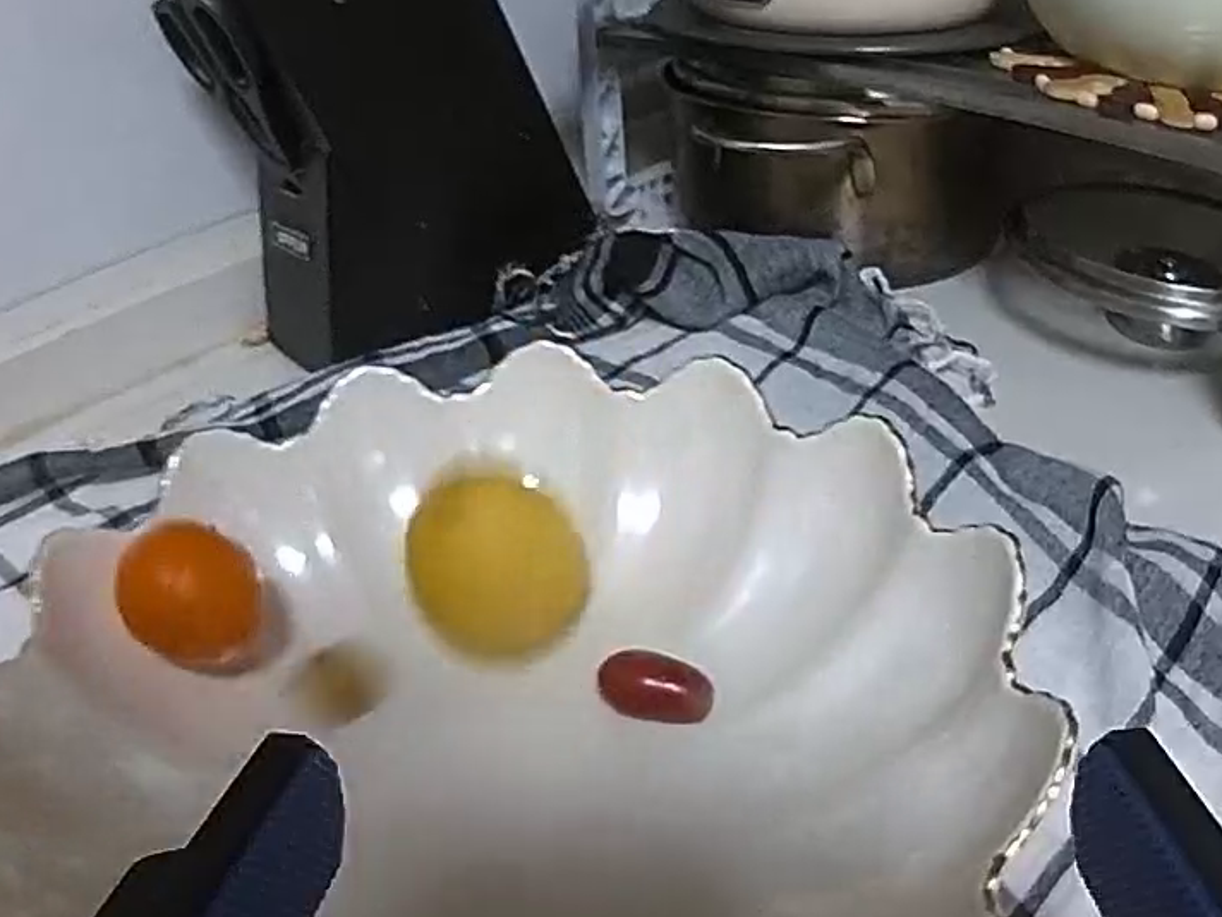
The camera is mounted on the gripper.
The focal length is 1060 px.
Input: If the wrist camera were aimed at the orange seen at (189, 589), which way should it pan to aim at the lemon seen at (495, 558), right or left?
Output: Right
Input: If a laser pointer's dot moved from the orange seen at (189, 589) to the lemon on a screen displaying this picture, would it travel left or right?
Output: Right
